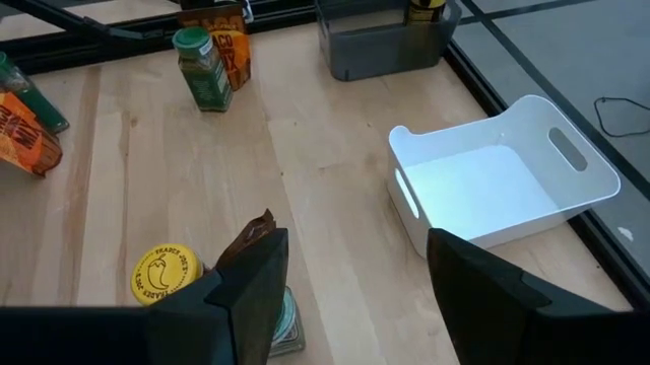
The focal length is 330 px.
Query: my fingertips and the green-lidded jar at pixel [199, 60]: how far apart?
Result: About 14.7 inches.
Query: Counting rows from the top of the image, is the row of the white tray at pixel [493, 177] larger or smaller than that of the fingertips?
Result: Smaller.
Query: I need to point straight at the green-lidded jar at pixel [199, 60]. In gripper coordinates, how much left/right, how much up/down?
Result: 6.5 inches to the left, then 2.2 inches up.
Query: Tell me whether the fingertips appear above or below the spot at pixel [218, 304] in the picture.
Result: Above.
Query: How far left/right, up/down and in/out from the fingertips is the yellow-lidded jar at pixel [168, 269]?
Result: 5.0 inches to the left, then 3.5 inches down, then 4.2 inches forward.
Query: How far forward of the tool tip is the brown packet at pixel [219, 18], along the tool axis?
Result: About 14.2 inches.
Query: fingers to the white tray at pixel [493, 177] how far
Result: About 13.8 inches.
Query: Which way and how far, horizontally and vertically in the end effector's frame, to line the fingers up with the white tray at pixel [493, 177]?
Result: 7.5 inches to the right, then 3.1 inches down.
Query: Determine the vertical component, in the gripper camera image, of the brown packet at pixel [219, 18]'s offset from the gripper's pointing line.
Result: 4.1 inches up.
